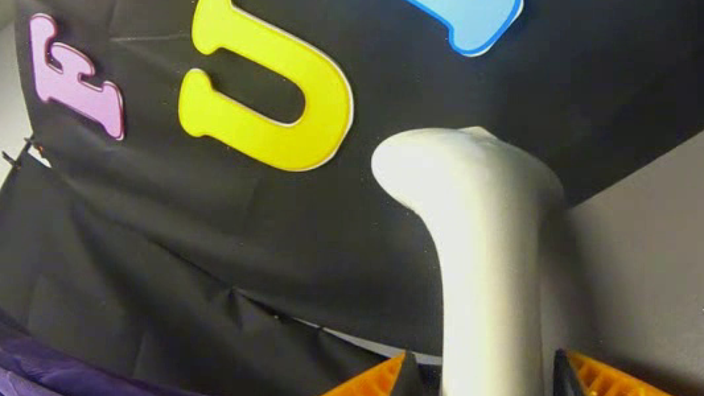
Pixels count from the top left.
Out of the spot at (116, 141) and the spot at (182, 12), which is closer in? the spot at (182, 12)
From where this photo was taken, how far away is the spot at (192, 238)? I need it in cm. 98.9 cm
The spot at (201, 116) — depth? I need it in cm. 70.8 cm
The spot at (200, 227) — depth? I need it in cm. 95.5 cm
